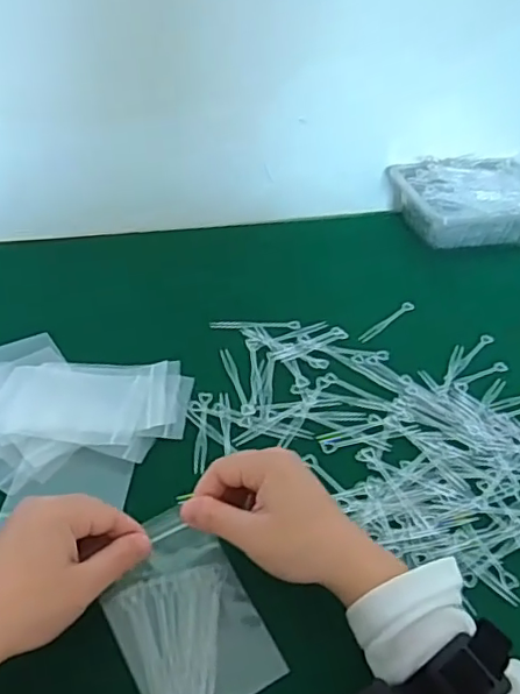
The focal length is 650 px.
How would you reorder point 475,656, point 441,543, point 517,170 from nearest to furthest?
point 475,656
point 441,543
point 517,170

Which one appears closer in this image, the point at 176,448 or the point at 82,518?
the point at 82,518

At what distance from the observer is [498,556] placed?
0.45 meters

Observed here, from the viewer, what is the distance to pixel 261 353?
59.4 centimetres

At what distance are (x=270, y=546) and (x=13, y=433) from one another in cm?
22.9

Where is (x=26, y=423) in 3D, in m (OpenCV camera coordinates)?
(-0.180, 0.059, 0.498)

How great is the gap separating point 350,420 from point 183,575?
204 mm

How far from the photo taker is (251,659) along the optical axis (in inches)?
14.91

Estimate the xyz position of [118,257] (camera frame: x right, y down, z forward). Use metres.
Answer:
(-0.149, -0.093, 0.689)

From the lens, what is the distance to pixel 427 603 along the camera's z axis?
34.9 centimetres

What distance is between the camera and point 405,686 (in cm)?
34.1

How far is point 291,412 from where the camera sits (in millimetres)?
538

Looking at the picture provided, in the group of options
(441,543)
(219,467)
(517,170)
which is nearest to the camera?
(219,467)

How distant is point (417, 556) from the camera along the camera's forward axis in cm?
44.6

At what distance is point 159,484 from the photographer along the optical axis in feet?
1.57

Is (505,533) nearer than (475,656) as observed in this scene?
No

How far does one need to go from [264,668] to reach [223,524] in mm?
88

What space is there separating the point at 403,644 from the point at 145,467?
0.23m

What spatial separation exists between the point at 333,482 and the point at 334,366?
132 millimetres

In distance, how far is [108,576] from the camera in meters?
0.37

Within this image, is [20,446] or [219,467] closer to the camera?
[219,467]

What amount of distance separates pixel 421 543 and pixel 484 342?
24.2 centimetres

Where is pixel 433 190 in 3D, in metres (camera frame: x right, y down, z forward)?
(0.191, -0.172, 0.726)
